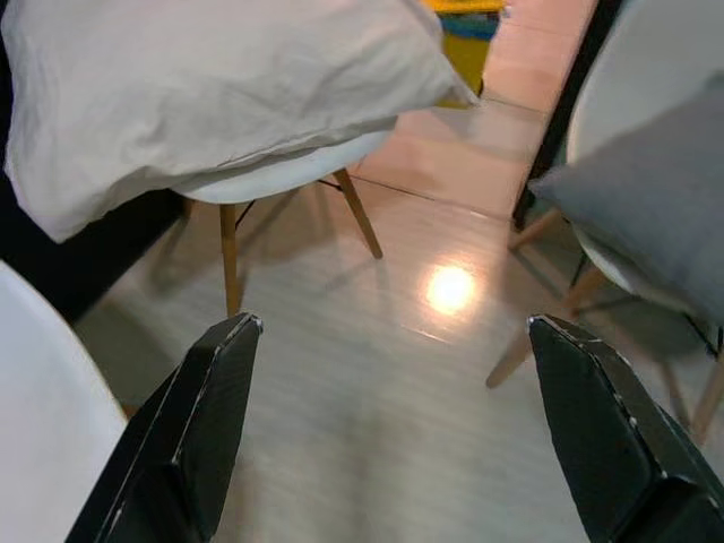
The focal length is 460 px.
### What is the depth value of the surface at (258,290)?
40.1 inches from the camera.

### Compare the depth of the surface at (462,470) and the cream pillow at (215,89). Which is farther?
That would be the surface at (462,470).

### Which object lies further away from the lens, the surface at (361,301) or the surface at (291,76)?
Probably the surface at (361,301).

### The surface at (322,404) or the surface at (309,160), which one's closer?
The surface at (309,160) is closer.

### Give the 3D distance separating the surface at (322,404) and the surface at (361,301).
It's about 9.6 inches.

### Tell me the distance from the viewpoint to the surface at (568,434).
It's roughly 3.6 inches from the lens.

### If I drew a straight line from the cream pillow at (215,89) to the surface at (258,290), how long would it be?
20.4 inches

